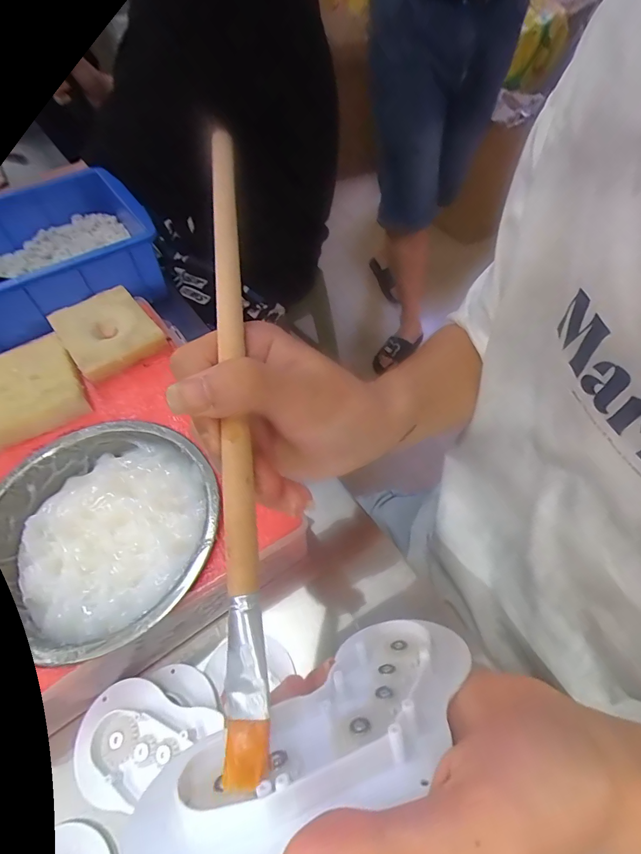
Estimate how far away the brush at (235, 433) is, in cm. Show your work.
Opposite edges: (231, 140), (244, 795)
Physical span across the view ≈ 27.7 cm
Span in the image = √((244 - 231)² + (795 - 140)²) = 655 px
Focal length ≈ 420 px
Distance = focal length × physical span / span in the image = 420 × 27.7 / 655 = 17.8 cm
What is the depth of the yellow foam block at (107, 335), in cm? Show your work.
Opposite edges: (69, 355), (150, 313)
Physical span across the view ≈ 8.3 cm
Span in the image = √((150 - 69)² + (355 - 313)²) = 91 px
Distance = focal length × physical span / span in the image = 420 × 8.3 / 91 = 38.3 cm
